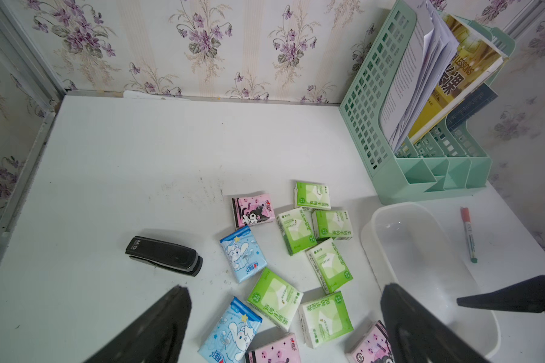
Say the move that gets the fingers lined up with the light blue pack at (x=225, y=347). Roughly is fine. 3 inches left; 9 inches down.
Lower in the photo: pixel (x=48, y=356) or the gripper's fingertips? Pixel (x=48, y=356).
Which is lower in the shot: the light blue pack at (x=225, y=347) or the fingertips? The light blue pack at (x=225, y=347).
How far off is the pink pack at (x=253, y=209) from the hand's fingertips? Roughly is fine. Approximately 11 inches.
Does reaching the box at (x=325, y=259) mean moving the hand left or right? Right.
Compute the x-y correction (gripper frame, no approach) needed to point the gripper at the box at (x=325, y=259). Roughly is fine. 3 inches right; 8 inches down.
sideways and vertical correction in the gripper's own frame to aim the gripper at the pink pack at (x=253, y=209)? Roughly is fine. 2 inches left; 5 inches down.
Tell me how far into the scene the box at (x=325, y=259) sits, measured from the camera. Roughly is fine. Approximately 15 inches.
